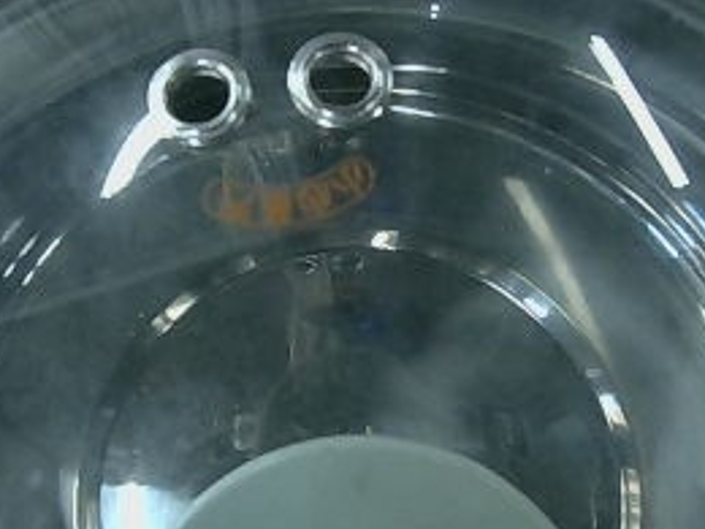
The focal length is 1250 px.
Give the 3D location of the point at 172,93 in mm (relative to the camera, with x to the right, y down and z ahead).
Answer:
(-31, -29, 217)

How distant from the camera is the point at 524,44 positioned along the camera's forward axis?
0.213 metres

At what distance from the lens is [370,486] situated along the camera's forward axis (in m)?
0.162

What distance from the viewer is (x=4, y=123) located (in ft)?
0.693

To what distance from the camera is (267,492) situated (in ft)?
0.545

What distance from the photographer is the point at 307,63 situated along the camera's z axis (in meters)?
0.216

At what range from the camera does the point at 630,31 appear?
0.208 metres

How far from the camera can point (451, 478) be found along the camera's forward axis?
166 mm

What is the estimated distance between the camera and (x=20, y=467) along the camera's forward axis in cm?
23.3

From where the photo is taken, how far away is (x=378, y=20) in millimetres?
213
